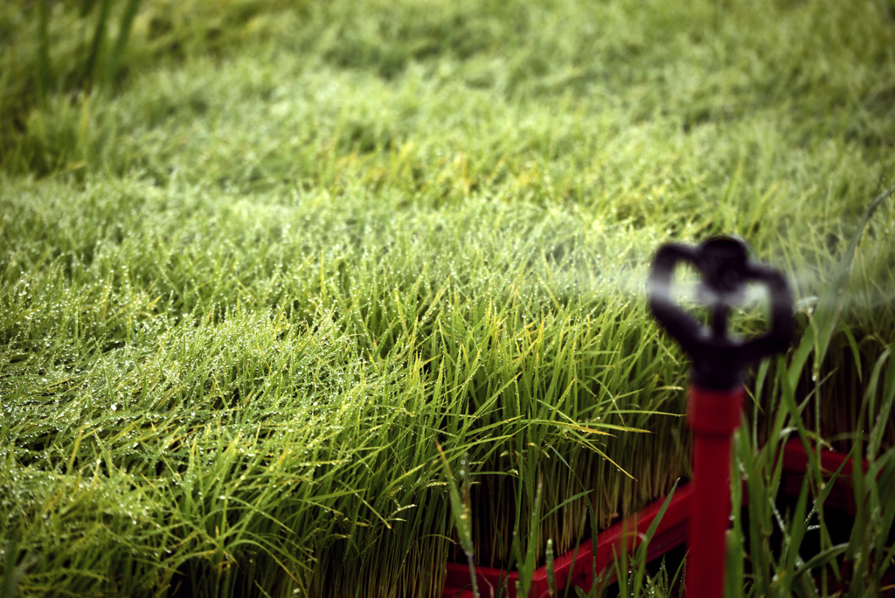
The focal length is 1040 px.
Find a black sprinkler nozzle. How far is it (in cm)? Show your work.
Location: (719, 295)
Edges: (685, 246), (748, 365)
Size in pixels = √((748 - 685)² + (365 - 246)²) = 135 px
Actual size ≈ 5.6 cm
Depth = focal length × actual size / size in pixels = 1040 × 5.6 / 135 = 43.1 cm
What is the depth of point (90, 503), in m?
0.569
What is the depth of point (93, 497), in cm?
57.6
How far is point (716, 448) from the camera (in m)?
0.447
